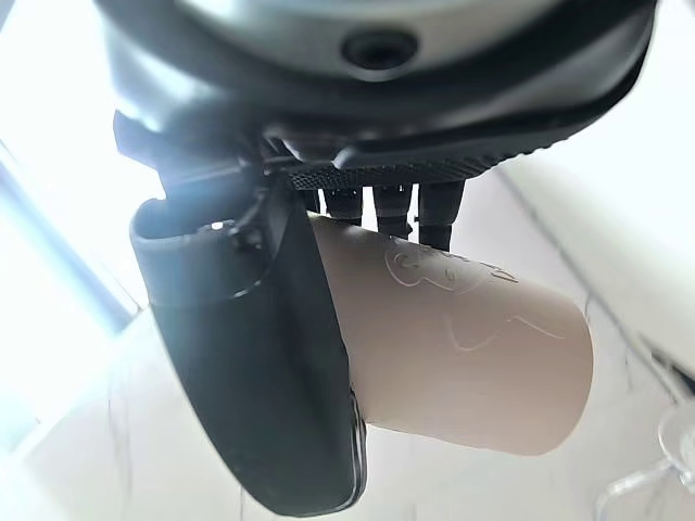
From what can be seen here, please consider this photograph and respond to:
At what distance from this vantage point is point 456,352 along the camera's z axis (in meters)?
0.093

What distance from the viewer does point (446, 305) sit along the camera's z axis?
0.097 m

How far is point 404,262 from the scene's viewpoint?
0.100 metres

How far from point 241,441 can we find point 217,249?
4.1 cm

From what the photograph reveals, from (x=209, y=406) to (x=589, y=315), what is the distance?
747mm

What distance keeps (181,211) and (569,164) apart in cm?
45.2

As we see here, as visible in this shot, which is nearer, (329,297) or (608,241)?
(329,297)

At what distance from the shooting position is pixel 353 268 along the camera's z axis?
9.4 centimetres

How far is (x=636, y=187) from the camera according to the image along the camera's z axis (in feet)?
0.971

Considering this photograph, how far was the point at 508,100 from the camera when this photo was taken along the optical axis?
4.8cm

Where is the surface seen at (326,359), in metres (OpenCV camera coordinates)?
(-0.004, 0.019, 0.070)

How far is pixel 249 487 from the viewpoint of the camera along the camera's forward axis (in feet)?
0.241

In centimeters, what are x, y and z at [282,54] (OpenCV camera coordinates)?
(-0.8, -2.9, 4.3)

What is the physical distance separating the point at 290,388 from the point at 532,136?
0.205 feet

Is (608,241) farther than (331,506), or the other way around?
(608,241)

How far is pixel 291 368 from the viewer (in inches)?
2.46

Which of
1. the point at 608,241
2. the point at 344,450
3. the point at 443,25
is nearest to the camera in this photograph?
the point at 443,25
